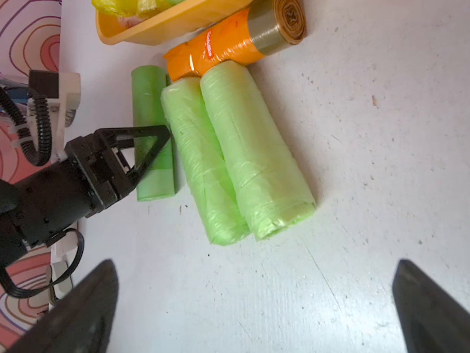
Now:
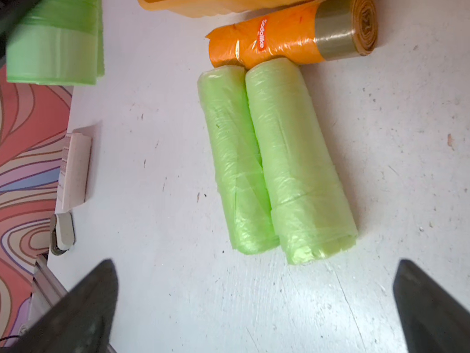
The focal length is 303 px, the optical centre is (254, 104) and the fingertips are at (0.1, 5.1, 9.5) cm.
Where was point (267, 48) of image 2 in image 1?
[215, 55]
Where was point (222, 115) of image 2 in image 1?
[184, 122]
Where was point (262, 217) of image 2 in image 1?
[230, 205]
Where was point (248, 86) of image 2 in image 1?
[203, 91]
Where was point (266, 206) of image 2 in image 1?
[232, 195]
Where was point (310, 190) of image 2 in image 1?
[264, 168]
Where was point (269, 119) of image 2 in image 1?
[222, 115]
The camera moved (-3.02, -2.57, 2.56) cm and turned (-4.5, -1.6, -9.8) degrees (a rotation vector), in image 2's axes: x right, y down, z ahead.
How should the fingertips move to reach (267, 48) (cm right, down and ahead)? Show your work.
In image 1: (215, 55)
Lens distortion: small
Corrected for the turn = (215, 55) rotated by (4.5, 1.6, 9.8) degrees = (234, 25)
Parallax in x = 234 - 267 = -33 px
Pixels from centre = 234 - 254 = -20 px
Depth = (focal length * move right - pixels from centre * move ahead) / parallax = (303 * (-3.02) - (-20) * 2.56) / (-33) = (-915.06 - (-51.2)) / (-33) = -863.86 / (-33) = 26.2 cm
Right of the camera: about 1.1 cm
Down from the camera: about -4.5 cm
From the fingertips = (right, down, depth) - fingertips = (1.1, -4.5, 26.2) - (0.1, 5.1, 9.5) = (1.0, -9.6, 16.7) cm
Between the fingers? no
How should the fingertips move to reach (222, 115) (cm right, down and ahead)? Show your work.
In image 1: (184, 122)
Lens distortion: small
Corrected for the turn = (184, 122) rotated by (4.5, 1.6, 9.8) degrees = (193, 87)
Parallax in x = 193 - 222 = -29 px
Pixels from centre = 193 - 254 = -61 px
Depth = (focal length * move right - pixels from centre * move ahead) / parallax = (303 * (-3.02) - (-61) * 2.56) / (-29) = (-915.06 - (-156.16)) / (-29) = -758.9 / (-29) = 26.2 cm
Right of the camera: about -2.8 cm
Down from the camera: about 0.8 cm
From the fingertips = (right, down, depth) - fingertips = (-2.8, 0.8, 26.2) - (0.1, 5.1, 9.5) = (-2.9, -4.3, 16.7) cm
Between the fingers? no
